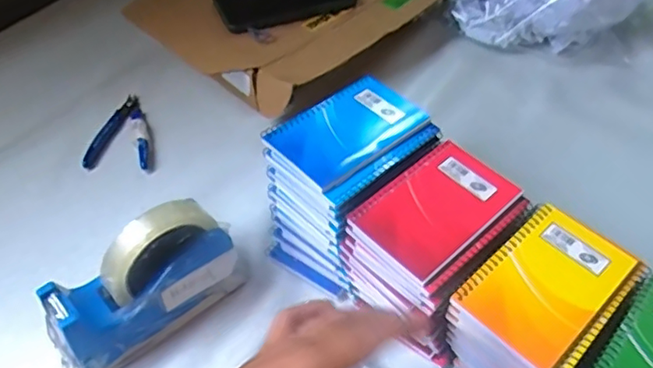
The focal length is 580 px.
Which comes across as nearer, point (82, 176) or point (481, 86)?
point (82, 176)

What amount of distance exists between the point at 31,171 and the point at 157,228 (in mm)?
265

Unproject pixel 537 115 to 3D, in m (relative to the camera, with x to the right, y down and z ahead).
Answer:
(0.259, -0.084, 0.710)

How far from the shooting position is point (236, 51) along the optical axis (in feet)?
2.280

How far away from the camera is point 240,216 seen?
601 mm

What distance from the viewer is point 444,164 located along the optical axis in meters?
0.503

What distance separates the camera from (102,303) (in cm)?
45.8

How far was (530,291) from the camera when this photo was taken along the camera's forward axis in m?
0.429

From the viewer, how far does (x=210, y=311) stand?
0.528 m

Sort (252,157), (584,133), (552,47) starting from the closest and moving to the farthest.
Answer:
(252,157) < (584,133) < (552,47)

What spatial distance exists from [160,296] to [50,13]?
538mm

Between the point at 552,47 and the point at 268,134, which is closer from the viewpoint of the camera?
the point at 268,134

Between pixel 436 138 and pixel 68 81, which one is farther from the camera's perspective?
pixel 68 81

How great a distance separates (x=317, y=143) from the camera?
50.1 centimetres

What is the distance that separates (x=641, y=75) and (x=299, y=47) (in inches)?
18.10

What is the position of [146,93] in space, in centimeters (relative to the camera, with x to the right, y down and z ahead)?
(-22.3, -11.1, 71.6)

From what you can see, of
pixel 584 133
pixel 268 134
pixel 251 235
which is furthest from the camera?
pixel 584 133

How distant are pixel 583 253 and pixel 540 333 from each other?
0.264 feet

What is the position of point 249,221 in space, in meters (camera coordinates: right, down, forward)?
(-0.078, 0.038, 0.592)

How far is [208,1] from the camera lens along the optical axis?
722 millimetres

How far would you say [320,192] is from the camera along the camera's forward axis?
470 mm

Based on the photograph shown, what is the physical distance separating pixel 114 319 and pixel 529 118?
519 millimetres

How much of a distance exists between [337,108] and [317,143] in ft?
0.175
